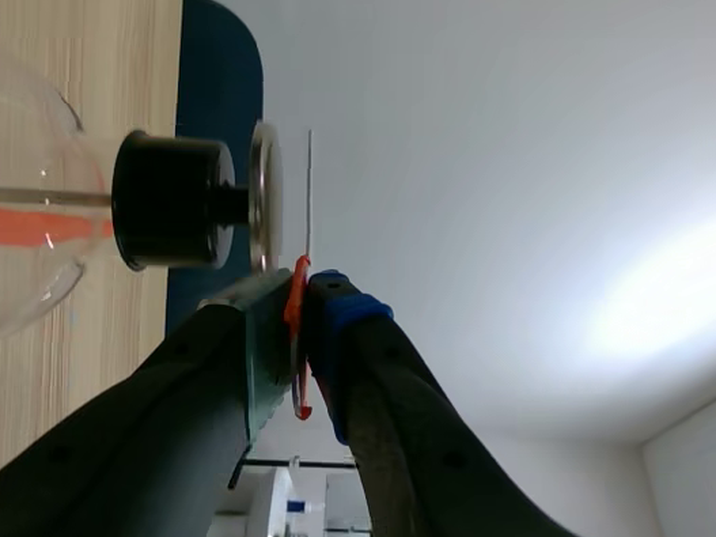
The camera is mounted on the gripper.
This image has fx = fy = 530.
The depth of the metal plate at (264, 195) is 0.136 m.
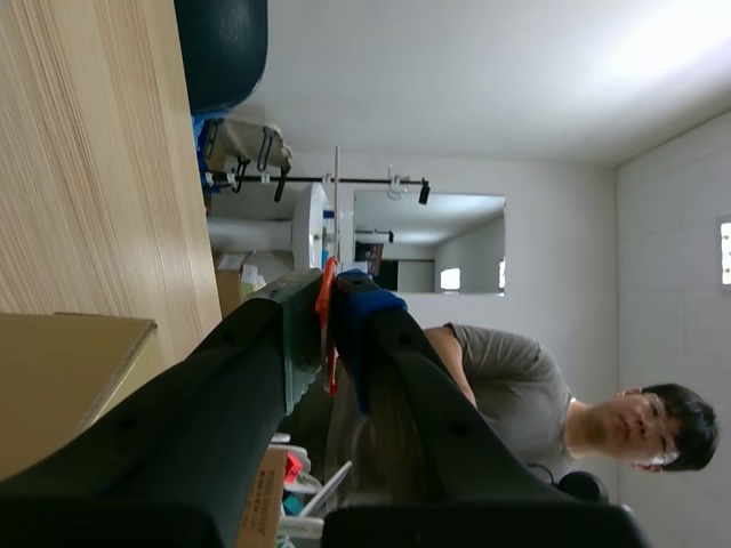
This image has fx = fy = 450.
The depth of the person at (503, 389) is 0.972 m.
